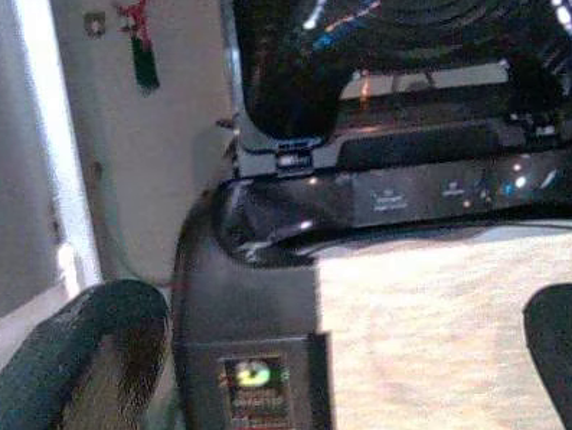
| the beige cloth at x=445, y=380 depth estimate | 0.401 m |
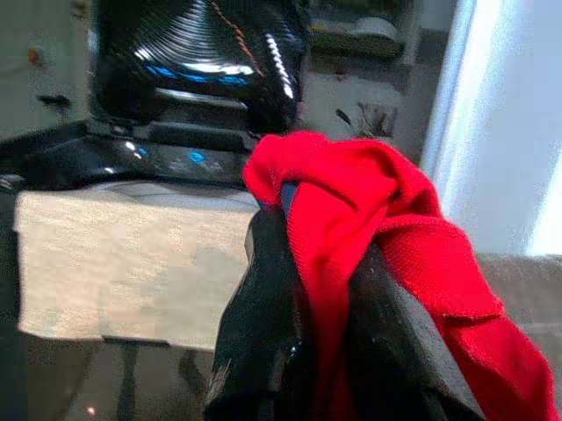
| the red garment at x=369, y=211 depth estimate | 0.075 m |
